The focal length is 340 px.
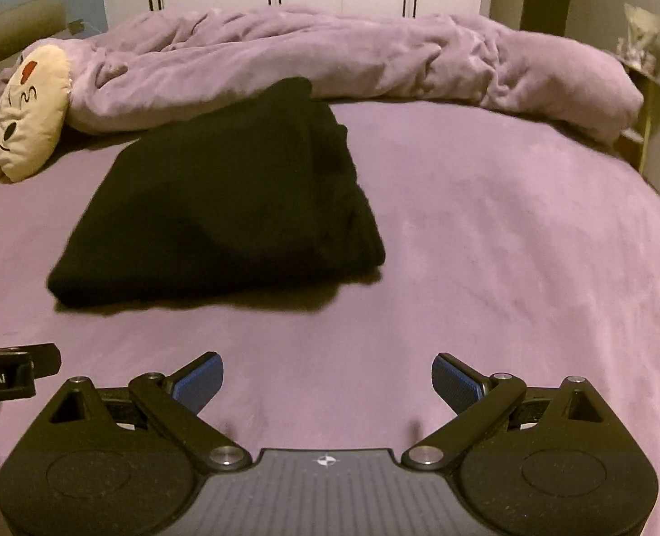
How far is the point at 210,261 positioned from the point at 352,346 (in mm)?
112

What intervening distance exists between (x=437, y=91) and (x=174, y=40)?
0.68 meters

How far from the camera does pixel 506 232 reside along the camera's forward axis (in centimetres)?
29.0

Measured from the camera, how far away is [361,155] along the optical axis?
39.2 centimetres

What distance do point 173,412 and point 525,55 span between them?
2.245 ft

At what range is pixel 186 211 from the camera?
0.759 ft

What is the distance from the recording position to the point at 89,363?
0.20 meters

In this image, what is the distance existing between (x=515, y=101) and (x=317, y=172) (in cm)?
46.9

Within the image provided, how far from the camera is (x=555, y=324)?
0.22m

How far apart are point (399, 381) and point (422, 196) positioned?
0.668 ft

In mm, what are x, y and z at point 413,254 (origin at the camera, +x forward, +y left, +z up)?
(275, -69, 12)

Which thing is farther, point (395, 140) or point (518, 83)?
point (518, 83)

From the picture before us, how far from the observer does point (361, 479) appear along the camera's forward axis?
5.0 cm

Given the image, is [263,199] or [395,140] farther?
[395,140]

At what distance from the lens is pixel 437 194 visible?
33.4 cm

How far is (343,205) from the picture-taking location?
0.25m

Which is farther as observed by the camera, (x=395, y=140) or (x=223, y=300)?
(x=395, y=140)

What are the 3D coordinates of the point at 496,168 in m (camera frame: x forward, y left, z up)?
(0.369, -0.206, 0.124)

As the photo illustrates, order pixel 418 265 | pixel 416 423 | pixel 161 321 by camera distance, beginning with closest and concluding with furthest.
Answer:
pixel 416 423 → pixel 161 321 → pixel 418 265

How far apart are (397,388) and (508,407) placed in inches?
5.06

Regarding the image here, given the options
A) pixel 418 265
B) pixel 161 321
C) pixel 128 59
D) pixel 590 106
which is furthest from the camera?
pixel 128 59

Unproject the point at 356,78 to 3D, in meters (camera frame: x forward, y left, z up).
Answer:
(0.494, -0.044, 0.313)

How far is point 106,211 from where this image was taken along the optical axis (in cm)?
24.9
